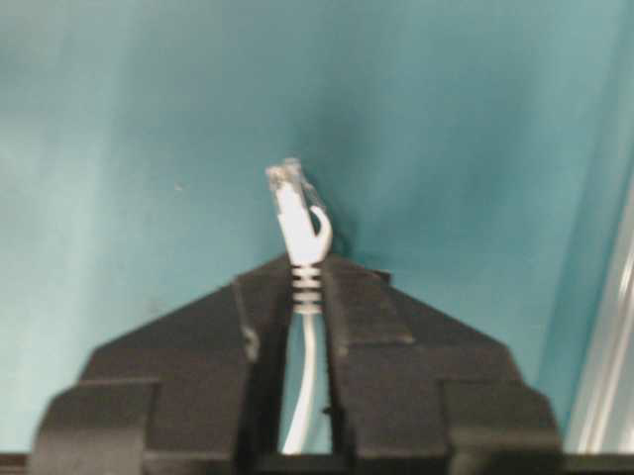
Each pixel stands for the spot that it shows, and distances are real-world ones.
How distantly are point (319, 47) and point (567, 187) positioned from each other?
0.07m

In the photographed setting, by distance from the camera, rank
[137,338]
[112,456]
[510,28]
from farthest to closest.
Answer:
1. [510,28]
2. [137,338]
3. [112,456]

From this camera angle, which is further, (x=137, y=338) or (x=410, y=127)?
(x=410, y=127)

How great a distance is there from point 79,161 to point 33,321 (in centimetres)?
4.5

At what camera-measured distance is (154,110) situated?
16.8 cm

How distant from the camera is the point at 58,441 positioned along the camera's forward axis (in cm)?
6.8

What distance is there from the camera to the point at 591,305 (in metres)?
0.17

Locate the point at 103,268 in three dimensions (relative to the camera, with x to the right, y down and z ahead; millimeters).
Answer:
(-56, 6, 173)

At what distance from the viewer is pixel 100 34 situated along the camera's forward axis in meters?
0.17

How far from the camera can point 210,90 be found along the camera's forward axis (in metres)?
0.17

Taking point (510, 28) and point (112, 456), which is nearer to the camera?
point (112, 456)

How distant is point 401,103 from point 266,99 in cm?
3.5

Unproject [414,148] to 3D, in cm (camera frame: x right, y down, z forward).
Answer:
(2.6, -2.5, 16.7)

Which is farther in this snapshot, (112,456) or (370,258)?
(370,258)

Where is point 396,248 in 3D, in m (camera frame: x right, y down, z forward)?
(0.022, 0.001, 0.169)

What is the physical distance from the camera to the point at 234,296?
109mm

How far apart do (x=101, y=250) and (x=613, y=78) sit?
14.0 centimetres

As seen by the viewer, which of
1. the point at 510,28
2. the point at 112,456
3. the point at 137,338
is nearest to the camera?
the point at 112,456

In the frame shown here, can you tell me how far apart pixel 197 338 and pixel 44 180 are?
10.4 centimetres

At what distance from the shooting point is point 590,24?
0.16 metres

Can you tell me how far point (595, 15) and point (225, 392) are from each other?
140 millimetres

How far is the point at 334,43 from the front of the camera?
0.17m

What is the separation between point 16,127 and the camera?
0.17m
